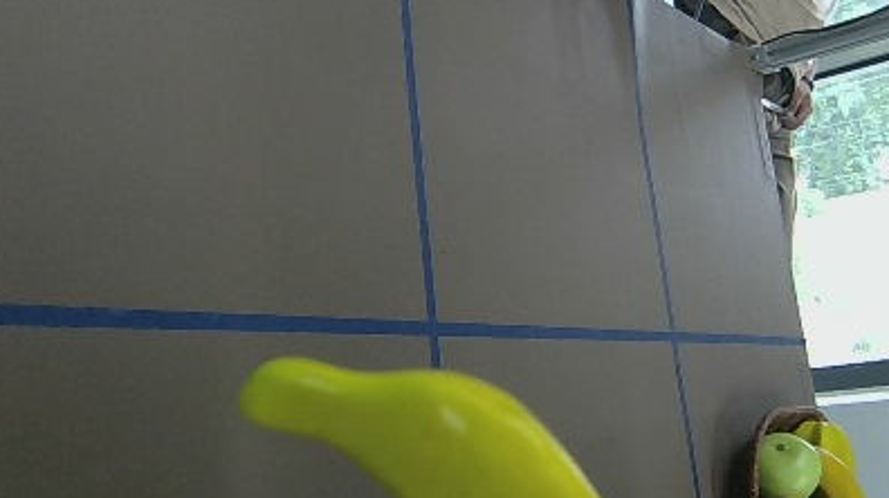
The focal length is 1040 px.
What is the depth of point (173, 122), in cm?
59.3
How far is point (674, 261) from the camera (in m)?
1.086
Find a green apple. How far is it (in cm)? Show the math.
Location: (791, 465)
Edge pixels: (757, 467), (820, 467)
Size in the image = 820 - 757 = 63 px
Physical size ≈ 6.4 cm
Distance from the camera = focal length × physical size / size in the image = 1040 × 6.4 / 63 = 105.7 cm
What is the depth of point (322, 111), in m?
0.696
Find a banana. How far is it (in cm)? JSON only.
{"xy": [840, 487], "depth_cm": 112.0}
